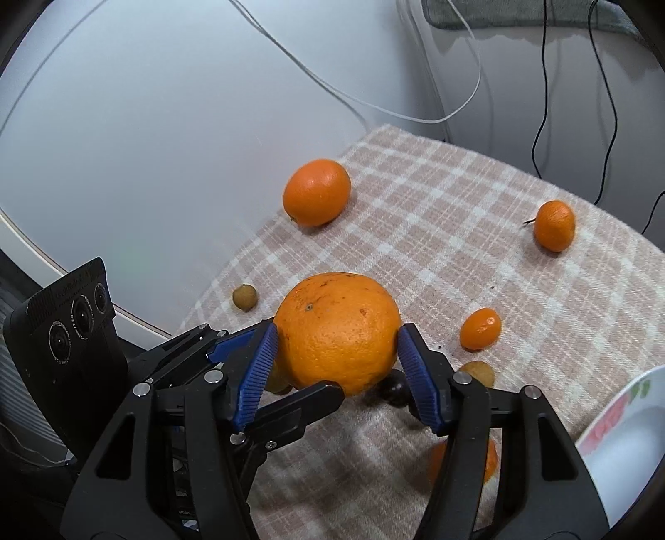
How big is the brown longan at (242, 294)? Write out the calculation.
Real size ≈ 2.7 cm
Edges: (237, 287), (253, 308)
Apparent size = √((253 - 237)² + (308 - 287)²) = 26 px
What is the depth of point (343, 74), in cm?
28.4
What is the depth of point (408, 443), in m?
0.127
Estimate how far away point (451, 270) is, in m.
0.181
